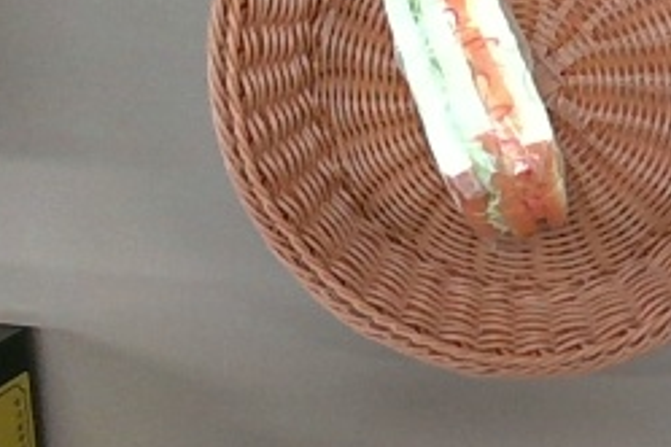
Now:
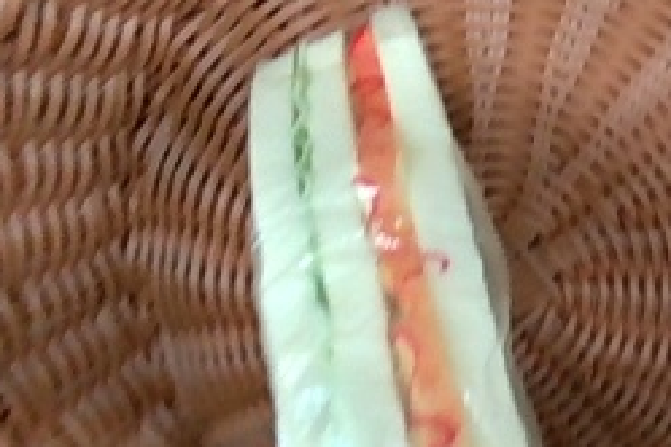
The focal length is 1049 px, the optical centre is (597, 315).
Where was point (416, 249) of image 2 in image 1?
[481, 38]
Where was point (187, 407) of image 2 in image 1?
[355, 186]
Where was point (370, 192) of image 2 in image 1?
[453, 14]
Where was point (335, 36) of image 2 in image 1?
out of view
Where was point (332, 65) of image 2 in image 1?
out of view
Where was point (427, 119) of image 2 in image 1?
out of view
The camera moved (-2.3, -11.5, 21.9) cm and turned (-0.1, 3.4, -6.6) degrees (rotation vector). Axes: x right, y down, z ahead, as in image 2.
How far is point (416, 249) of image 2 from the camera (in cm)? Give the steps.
Match in image 1: (481, 38)
Lens distortion: small
Without the rotation = (481, 38) rotated by (0.1, -3.4, 6.6) degrees = (451, 19)
Parallax in y = 19 - 249 = -230 px
Pixels from centre = 19 - 315 = -296 px
Depth = (focal length * move down - pixels from centre * move ahead) / parallax = (1049 * (-11.5) - (-296) * 21.9) / (-230) = (-12063.5 - (-6482.4)) / (-230) = -5581.1 / (-230) = 24.3 cm
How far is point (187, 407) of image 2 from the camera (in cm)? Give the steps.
Match in image 1: (355, 186)
Lens distortion: small
Without the rotation = (355, 186) rotated by (0.1, -3.4, 6.6) degrees = (305, 151)
Parallax in y = 151 - 407 = -256 px
Pixels from centre = 151 - 315 = -164 px
Depth = (focal length * move down - pixels from centre * move ahead) / parallax = (1049 * (-11.5) - (-164) * 21.9) / (-256) = (-12063.5 - (-3591.6)) / (-256) = -8471.9 / (-256) = 33.1 cm
